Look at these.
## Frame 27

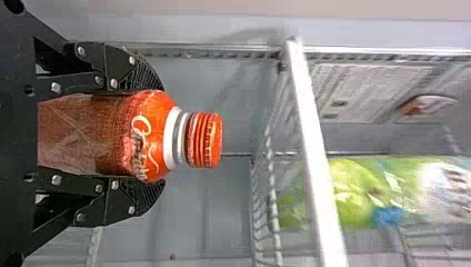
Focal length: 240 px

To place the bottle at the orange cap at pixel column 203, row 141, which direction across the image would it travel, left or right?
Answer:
Right.
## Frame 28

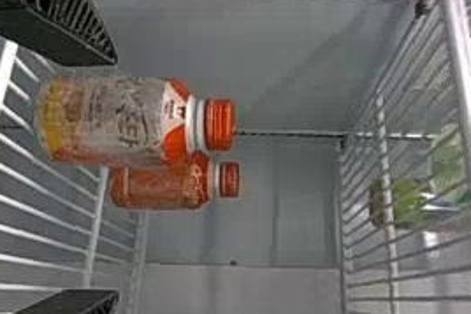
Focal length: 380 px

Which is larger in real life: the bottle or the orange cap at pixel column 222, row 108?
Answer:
The bottle.
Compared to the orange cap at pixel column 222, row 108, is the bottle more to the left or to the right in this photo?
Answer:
Left.
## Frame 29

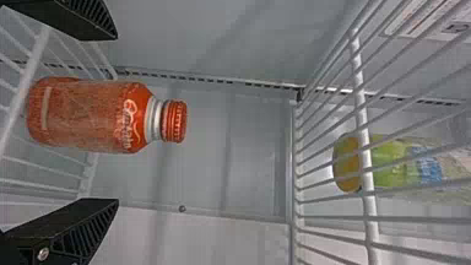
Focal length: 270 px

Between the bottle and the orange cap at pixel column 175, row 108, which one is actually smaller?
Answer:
The orange cap.
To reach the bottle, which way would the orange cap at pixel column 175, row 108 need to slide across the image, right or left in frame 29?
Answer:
Left.
